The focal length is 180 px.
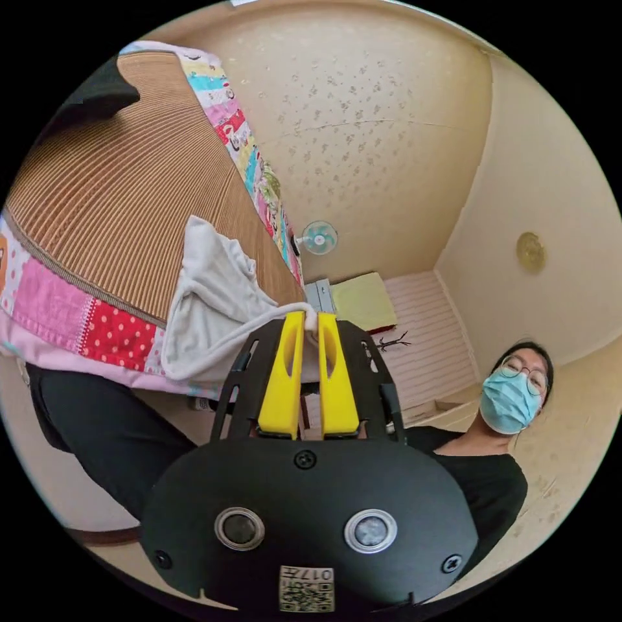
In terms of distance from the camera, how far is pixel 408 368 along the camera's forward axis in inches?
132.64

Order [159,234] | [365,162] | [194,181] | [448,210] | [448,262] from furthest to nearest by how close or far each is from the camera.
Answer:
[448,262] → [448,210] → [365,162] → [194,181] → [159,234]

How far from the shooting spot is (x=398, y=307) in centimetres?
380.6

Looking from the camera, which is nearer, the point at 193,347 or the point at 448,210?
the point at 193,347

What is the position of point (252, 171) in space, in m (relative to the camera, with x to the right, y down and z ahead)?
(-0.522, -1.241, 1.217)

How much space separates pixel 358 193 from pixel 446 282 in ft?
10.368

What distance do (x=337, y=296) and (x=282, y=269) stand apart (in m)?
2.265

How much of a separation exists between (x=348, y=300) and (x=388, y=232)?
1.515 m

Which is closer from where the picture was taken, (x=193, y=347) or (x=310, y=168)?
(x=193, y=347)

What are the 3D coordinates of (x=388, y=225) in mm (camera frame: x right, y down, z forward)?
(1253, -1526, 2701)

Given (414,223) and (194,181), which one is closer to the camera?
(194,181)

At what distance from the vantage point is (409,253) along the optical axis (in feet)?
11.190

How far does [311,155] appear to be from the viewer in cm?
157.0

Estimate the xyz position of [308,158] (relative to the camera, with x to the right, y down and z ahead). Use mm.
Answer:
(-61, -1773, 1594)

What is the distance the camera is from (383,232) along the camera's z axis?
2.820 m

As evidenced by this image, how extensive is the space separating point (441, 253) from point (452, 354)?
2315mm

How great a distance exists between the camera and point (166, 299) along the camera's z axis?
34.8 cm

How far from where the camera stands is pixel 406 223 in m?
2.675

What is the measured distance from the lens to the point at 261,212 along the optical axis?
134.8 cm

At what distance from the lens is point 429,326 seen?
3.544m

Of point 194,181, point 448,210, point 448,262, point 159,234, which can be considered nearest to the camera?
point 159,234

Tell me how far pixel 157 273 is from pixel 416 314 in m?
4.273

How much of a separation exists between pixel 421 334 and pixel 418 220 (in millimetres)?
2281
